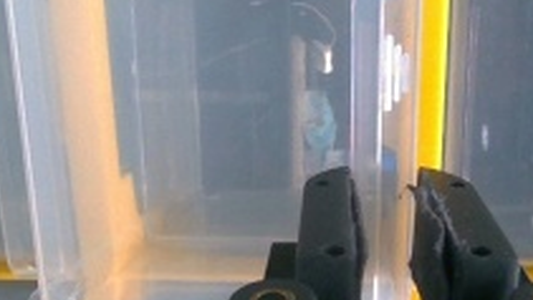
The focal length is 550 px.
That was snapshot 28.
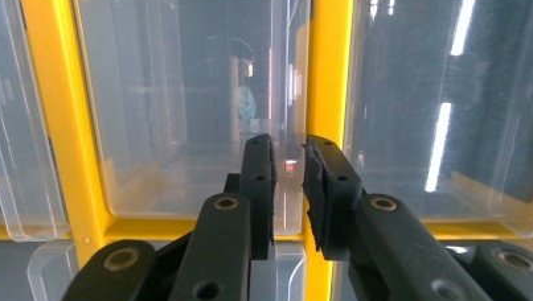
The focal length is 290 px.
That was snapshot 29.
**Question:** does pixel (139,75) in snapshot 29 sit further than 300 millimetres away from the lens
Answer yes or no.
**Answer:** No.

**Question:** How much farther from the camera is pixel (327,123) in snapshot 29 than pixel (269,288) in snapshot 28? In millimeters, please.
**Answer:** 37 millimetres.

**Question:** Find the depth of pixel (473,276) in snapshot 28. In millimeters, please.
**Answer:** 75 millimetres.

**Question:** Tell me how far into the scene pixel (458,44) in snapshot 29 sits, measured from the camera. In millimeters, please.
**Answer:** 126 millimetres.

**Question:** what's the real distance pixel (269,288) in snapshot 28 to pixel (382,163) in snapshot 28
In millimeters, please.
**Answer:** 49 millimetres.

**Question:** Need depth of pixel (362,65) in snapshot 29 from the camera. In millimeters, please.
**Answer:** 130 millimetres.

